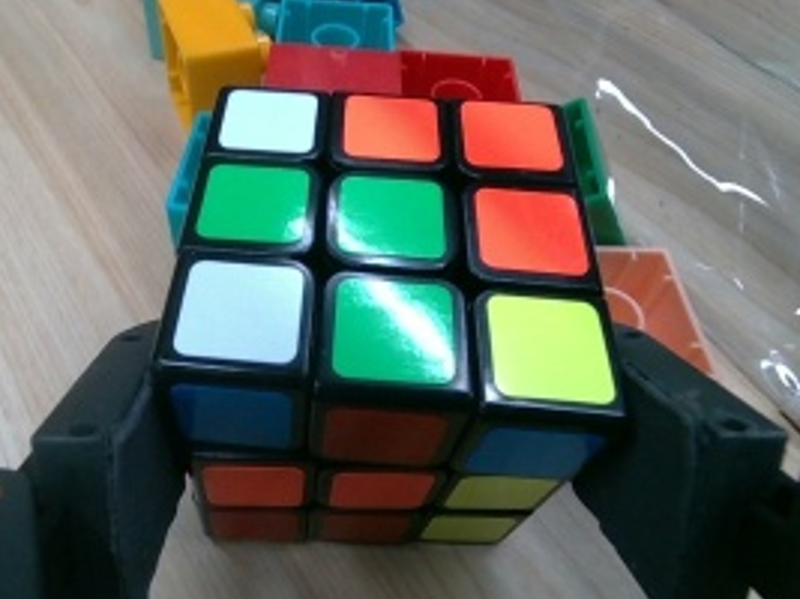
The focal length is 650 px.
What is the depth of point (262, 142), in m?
0.090
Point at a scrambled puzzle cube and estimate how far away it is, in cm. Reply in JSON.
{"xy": [385, 372], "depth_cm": 7.1}
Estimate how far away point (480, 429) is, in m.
0.073
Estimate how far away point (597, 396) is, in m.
0.072
